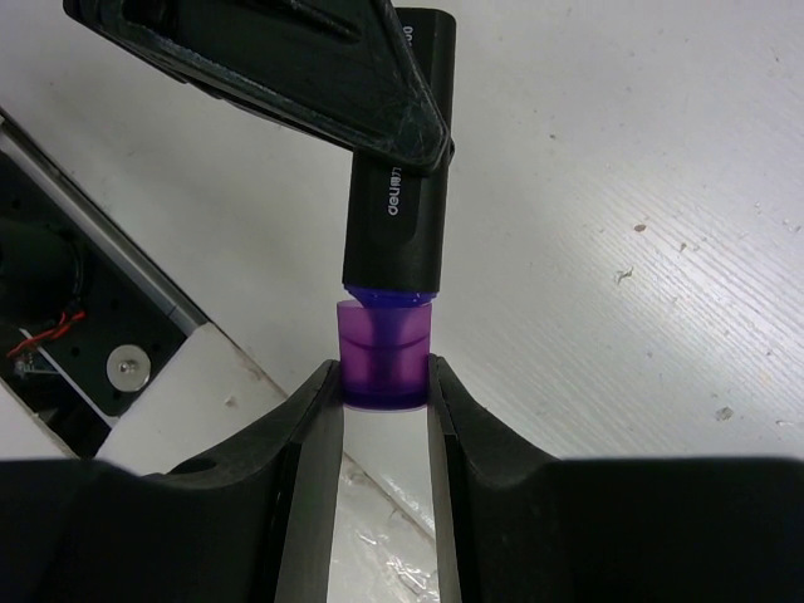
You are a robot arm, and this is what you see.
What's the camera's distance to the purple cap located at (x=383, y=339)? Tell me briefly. In this image, the depth of the purple cap located at (x=383, y=339) is roughly 0.139 meters.
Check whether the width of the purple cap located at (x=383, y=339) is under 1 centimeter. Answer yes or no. No.
